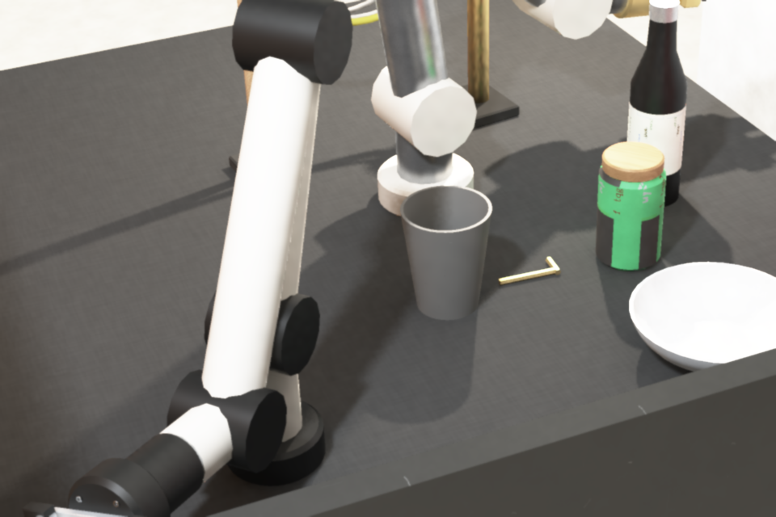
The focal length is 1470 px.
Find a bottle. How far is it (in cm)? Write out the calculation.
Location: (660, 94)
Endpoints: (630, 100), (686, 104)
Span in pixels = √((686 - 630)² + (104 - 100)²) = 56 px
Real span ≈ 5.9 cm
Distance = focal length × real span / span in pixels = 1470 × 5.9 / 56 = 154.9 cm
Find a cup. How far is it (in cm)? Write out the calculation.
Location: (446, 253)
Endpoints: (431, 316), (449, 185)
Span in pixels = √((449 - 431)² + (316 - 185)²) = 132 px
Real span ≈ 13.2 cm
Distance = focal length × real span / span in pixels = 1470 × 13.2 / 132 = 147.0 cm
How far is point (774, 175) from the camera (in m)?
1.67
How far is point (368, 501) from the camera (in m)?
0.70
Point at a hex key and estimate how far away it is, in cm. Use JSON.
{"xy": [532, 275], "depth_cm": 151.0}
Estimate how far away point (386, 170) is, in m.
1.65
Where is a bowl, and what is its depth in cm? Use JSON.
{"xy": [706, 313], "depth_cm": 144.0}
